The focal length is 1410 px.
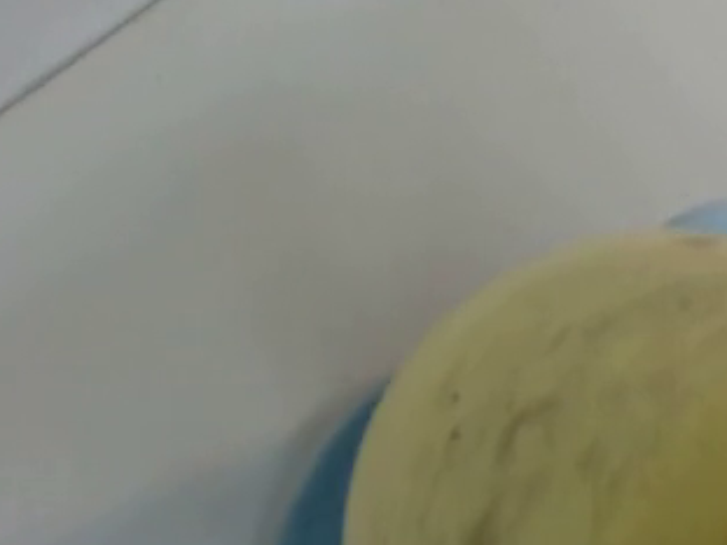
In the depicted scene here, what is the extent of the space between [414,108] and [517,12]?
5.1 centimetres

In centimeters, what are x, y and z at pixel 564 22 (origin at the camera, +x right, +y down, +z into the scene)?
(6.9, -8.5, 49.1)

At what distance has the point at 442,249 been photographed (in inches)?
18.22

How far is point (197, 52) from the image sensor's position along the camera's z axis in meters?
0.48

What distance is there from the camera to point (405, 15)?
48.9cm

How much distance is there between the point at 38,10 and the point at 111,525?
16.8 cm

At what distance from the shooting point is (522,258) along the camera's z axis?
1.519ft

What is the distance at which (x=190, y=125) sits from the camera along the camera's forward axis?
0.47 meters

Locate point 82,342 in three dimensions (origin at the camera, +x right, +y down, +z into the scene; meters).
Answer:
(-0.090, 0.022, 0.448)

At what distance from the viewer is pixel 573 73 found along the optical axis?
0.48 meters

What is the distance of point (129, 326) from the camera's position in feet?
1.48

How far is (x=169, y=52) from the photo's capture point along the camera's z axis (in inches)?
18.95

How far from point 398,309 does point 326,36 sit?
10.1 cm

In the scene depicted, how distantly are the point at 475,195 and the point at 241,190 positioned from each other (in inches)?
3.05

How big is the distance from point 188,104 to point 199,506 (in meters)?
0.14

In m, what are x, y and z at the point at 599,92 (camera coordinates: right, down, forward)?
(0.079, -0.061, 0.483)

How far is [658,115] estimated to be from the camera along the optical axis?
481 millimetres

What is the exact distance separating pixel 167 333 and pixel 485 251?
107 mm
